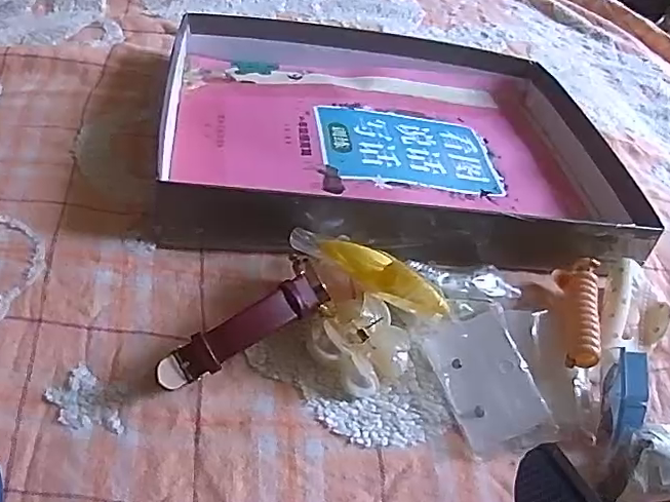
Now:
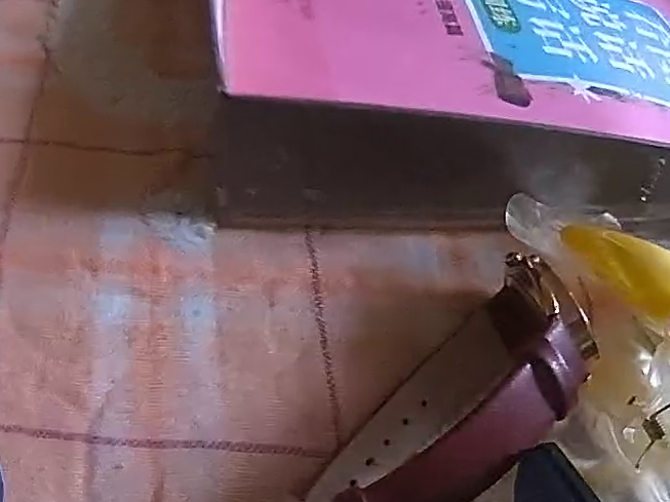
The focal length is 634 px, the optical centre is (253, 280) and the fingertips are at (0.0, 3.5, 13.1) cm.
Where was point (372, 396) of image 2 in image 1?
[221, 320]
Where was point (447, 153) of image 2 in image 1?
[273, 211]
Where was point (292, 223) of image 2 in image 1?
[193, 246]
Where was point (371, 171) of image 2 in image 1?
[226, 220]
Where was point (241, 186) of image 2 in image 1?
[166, 226]
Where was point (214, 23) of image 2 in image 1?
[162, 147]
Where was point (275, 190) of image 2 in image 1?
[182, 228]
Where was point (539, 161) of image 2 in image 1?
[328, 216]
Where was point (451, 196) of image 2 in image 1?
[275, 233]
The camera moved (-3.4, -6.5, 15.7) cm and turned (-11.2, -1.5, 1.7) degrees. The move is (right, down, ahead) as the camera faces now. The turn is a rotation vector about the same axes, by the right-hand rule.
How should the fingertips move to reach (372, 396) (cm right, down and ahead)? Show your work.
In image 1: (221, 320)
Lens distortion: small
With the camera's turn undone = (221, 320) rotated by (11.2, 1.5, -1.7) degrees = (237, 196)
Parallax in y = 196 − 396 = -200 px
Pixels from centre = 196 − 280 = -84 px
Depth = (focal length × move down − pixels from centre × move ahead) ÷ parallax = (634 × (-6.5) − (-84) × 15.7) ÷ (-200) = (-4121 − (-1318.8)) ÷ (-200) = -2802.2 ÷ (-200) = 14.0 cm
Right of the camera = (x − centre x) × depth ÷ focal length = (372 − 253) × 14.0 ÷ 634 = 2.6 cm
Down from the camera = (y − centre y) × depth ÷ focal length = (396 − 280) × 14.0 ÷ 634 = 2.6 cm
Offset = (right, down, depth) − fingertips = (2.6, 2.6, 14.0) − (0.0, 3.5, 13.1) = (2.6, -0.9, 0.9) cm
Between the fingers? maybe
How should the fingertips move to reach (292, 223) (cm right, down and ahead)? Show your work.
In image 1: (193, 246)
Lens distortion: small
With the camera's turn undone = (193, 246) rotated by (11.2, 1.5, -1.7) degrees = (205, 121)
Parallax in y = 121 − 223 = -102 px
Pixels from centre = 121 − 280 = -159 px
Depth = (focal length × move down − pixels from centre × move ahead) ÷ parallax = (634 × (-6.5) − (-159) × 15.7) ÷ (-102) = (-4121 − (-2496.3)) ÷ (-102) = -1624.7 ÷ (-102) = 15.9 cm
Right of the camera = (x − centre x) × depth ÷ focal length = (292 − 253) × 15.9 ÷ 634 = 1.0 cm
Down from the camera = (y − centre y) × depth ÷ focal length = (223 − 280) × 15.9 ÷ 634 = -1.4 cm
Offset = (right, down, depth) − fingertips = (1.0, -1.4, 15.9) − (0.0, 3.5, 13.1) = (1.0, -4.9, 2.8) cm
Between the fingers? no
